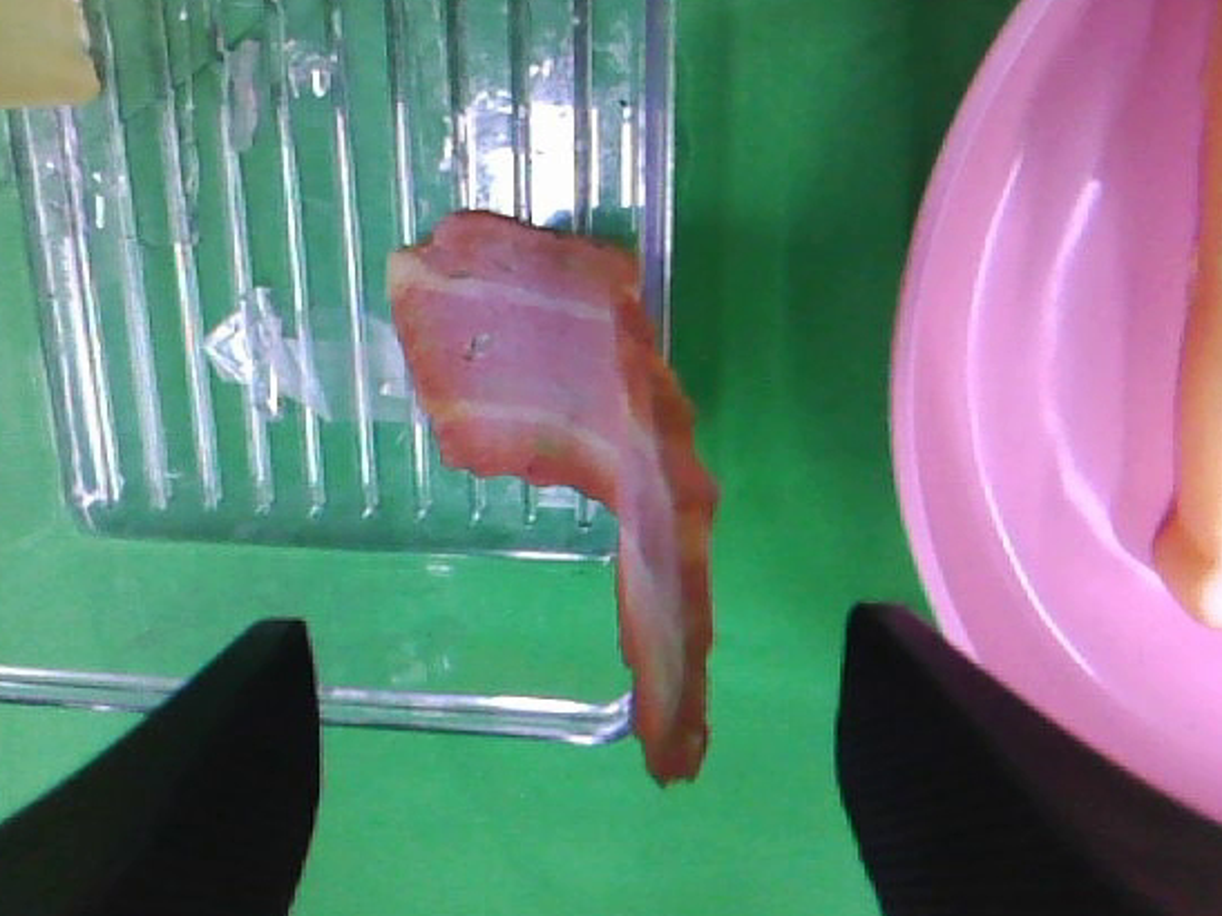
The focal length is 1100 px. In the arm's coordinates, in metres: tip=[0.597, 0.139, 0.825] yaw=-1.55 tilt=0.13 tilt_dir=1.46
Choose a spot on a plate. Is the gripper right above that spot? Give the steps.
Plate: pixel (1053, 246)
Where the gripper would land: (619, 437)
Gap right in the image: about 0.070 m
Gap up in the image: about 0.035 m
Image right, in the arm's axes = (cos(yaw), sin(yaw)) = (cos(-1.55), sin(-1.55)) = (0.021, -1.000)
Image up, in the arm's axes = (-sin(yaw), cos(yaw)) = (1.000, 0.021)
Move = gap right * image right + gap up * image up = 0.070 * (0.021, -1.000) + 0.035 * (1.000, 0.021) = (0.036, -0.069) m
New position = tip + move = (0.597, 0.139) + (0.036, -0.069) = (0.633, 0.070) m
Distance to move = sqrt(0.036^2 + (-0.069)^2) = 0.078 m
Lined up (within 0.02 m)? 0.078 >= 0.02, so no
